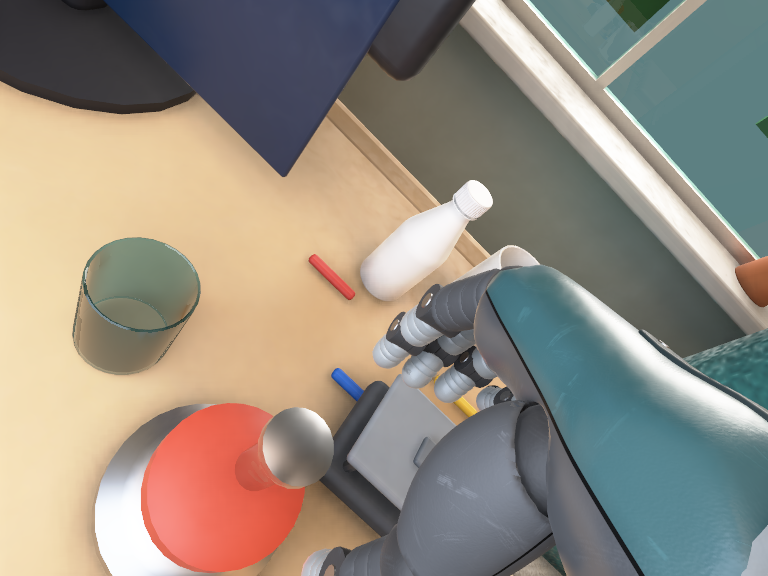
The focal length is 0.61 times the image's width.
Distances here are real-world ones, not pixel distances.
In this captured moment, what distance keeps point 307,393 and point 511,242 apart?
0.949 meters

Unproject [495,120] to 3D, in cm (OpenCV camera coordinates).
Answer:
(25.5, -38.3, 109.0)

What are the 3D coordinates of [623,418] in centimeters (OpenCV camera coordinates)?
(3.9, 2.1, 7.7)

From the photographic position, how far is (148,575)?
275 mm

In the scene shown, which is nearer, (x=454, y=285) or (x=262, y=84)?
(x=454, y=285)

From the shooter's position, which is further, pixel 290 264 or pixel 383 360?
pixel 290 264

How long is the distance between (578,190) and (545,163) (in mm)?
98

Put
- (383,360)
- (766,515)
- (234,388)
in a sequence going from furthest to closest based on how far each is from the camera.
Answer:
1. (234,388)
2. (383,360)
3. (766,515)

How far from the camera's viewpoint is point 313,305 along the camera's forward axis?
45.9cm

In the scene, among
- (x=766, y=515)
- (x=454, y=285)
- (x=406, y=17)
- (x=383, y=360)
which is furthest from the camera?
(x=406, y=17)

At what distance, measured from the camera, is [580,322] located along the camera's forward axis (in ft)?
0.342

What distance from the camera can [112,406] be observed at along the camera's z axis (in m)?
0.326

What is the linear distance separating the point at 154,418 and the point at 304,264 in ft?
0.674

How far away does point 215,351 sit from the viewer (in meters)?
0.384

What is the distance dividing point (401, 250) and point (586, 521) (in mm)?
389

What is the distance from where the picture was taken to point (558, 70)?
39.38 inches

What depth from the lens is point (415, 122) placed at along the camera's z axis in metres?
1.181

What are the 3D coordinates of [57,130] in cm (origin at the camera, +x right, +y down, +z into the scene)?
(-27.1, -13.1, 39.6)

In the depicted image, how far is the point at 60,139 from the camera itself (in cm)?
39.4

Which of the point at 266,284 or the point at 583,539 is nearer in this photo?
the point at 583,539

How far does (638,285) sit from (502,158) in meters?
0.451

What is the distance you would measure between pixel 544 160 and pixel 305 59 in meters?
0.854

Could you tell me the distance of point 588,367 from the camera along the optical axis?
9.1cm
